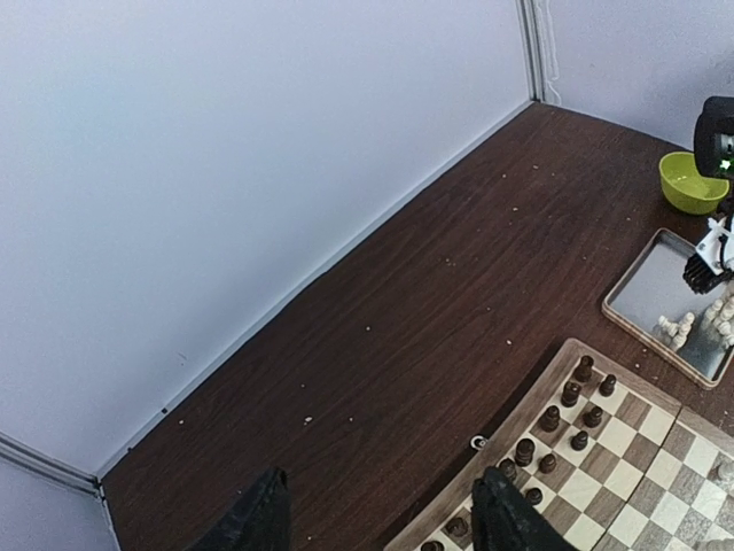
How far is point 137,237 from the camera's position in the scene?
1.335 ft

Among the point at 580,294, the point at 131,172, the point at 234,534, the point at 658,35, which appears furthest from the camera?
the point at 658,35

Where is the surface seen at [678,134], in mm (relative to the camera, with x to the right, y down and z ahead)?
(587, -296, 556)

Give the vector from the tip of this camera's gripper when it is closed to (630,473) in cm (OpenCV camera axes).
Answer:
(22.5, 11.4, 17.5)

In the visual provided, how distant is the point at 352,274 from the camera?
56.8cm

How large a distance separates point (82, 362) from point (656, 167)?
3.028ft

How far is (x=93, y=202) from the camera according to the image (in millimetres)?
353

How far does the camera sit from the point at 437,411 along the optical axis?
0.398 m

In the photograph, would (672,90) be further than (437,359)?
Yes

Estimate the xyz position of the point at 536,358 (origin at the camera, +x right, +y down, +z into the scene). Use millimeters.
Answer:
(175, 79, 398)

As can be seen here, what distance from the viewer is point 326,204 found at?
570 millimetres

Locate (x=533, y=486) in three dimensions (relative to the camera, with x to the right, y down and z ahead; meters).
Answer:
(0.140, 0.178, 0.295)

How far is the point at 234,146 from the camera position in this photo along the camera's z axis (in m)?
0.439

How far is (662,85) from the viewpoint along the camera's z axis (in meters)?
0.518

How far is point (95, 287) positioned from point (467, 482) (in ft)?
1.560

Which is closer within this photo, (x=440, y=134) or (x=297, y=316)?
(x=297, y=316)

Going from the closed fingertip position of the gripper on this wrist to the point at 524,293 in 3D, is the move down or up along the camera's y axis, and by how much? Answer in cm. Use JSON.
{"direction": "up", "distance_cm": 4.5}

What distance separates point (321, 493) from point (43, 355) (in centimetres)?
40.2

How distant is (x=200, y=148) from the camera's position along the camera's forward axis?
16.22 inches

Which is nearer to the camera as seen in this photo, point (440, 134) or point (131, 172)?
point (131, 172)

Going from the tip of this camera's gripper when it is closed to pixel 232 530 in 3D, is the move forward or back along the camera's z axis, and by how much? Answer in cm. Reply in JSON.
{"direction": "back", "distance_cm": 3.1}

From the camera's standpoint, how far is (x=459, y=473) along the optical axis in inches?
13.73

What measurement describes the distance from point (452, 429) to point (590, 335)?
187 mm

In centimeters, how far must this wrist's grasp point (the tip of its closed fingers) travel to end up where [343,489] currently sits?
32.6

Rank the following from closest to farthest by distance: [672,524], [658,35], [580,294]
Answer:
1. [672,524]
2. [580,294]
3. [658,35]

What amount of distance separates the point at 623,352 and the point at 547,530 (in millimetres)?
386

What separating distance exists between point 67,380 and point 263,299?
12.80 inches
